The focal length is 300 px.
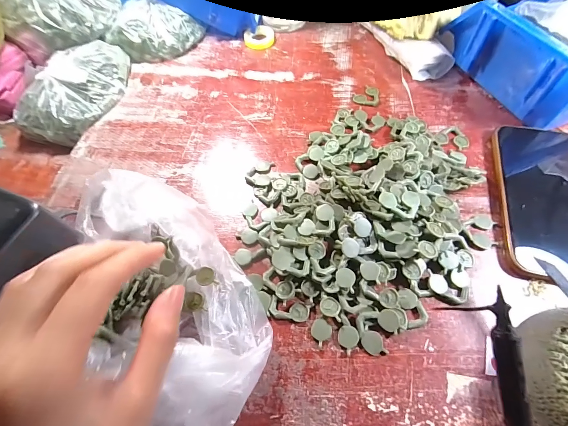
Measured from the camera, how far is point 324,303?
0.23m

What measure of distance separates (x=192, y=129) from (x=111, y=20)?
7.99 inches

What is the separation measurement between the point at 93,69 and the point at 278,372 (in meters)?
0.40

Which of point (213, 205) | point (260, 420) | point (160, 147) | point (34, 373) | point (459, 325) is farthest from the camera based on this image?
point (160, 147)

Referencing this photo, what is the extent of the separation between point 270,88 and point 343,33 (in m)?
0.15

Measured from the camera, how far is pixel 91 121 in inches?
13.80

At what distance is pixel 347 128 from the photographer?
32.8cm

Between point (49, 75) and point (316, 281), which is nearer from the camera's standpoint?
point (316, 281)

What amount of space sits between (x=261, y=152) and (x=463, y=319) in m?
0.24

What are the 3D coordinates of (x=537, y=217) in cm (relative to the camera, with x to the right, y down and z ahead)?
(22.1, 0.4, 25.8)

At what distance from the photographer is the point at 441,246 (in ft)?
0.78

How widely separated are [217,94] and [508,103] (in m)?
0.34

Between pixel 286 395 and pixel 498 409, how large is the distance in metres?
0.14

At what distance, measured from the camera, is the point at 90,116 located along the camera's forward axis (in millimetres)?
350

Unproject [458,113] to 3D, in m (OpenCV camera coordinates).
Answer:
(0.199, -0.113, 0.337)

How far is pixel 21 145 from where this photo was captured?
379 mm

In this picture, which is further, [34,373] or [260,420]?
[260,420]

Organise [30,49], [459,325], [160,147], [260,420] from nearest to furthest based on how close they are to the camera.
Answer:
[260,420] < [459,325] < [160,147] < [30,49]

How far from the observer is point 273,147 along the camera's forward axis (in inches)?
12.78

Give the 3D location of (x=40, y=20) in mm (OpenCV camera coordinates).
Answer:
(-293, -231, 356)

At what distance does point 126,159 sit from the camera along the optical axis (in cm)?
32.3

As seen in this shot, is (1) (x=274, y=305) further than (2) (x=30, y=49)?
No

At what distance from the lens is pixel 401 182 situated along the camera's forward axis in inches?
10.40
